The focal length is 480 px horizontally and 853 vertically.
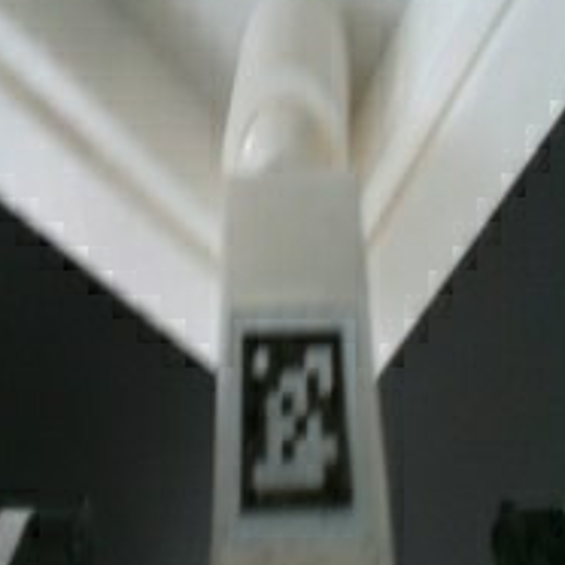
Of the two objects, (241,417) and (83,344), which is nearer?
(241,417)

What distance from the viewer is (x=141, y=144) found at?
137 millimetres

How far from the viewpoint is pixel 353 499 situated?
8.0cm

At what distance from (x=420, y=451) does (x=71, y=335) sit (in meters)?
0.149

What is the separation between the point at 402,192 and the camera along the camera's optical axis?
12.7 centimetres

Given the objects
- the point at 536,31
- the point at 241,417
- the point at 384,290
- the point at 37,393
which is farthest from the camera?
the point at 37,393

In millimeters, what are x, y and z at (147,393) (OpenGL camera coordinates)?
(-58, -27, -205)

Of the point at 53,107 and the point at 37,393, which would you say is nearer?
the point at 53,107

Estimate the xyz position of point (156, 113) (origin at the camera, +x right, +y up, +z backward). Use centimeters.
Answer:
(-3.8, 2.8, -14.2)

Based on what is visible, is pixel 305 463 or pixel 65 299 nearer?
pixel 305 463

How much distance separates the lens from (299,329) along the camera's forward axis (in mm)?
77

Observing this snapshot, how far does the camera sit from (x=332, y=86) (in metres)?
0.105

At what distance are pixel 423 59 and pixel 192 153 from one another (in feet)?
0.220

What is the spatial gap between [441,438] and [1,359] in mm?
189

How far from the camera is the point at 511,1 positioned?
106mm

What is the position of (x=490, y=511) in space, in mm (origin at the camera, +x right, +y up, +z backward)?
(93, -58, -219)

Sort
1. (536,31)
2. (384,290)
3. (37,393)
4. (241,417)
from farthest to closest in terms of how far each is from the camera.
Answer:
(37,393) > (384,290) > (536,31) > (241,417)

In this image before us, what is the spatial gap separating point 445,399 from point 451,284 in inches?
1.35

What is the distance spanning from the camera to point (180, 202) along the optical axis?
0.138 meters

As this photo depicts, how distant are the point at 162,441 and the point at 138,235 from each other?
94mm

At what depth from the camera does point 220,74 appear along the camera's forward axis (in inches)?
5.75

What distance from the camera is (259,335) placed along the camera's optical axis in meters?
0.076
